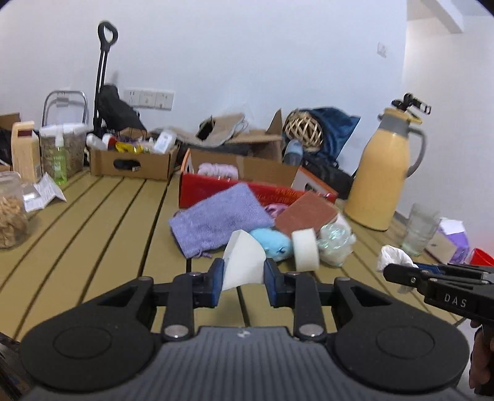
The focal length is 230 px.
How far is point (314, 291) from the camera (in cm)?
8.7
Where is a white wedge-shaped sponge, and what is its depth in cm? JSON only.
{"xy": [242, 261], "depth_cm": 14.4}
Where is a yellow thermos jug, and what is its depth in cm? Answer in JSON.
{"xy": [384, 172], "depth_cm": 47.9}
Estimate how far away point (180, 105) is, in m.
1.02
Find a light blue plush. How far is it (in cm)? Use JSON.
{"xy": [274, 244], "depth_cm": 31.2}
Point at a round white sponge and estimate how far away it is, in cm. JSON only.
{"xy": [306, 249], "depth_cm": 29.4}
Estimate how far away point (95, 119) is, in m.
0.73
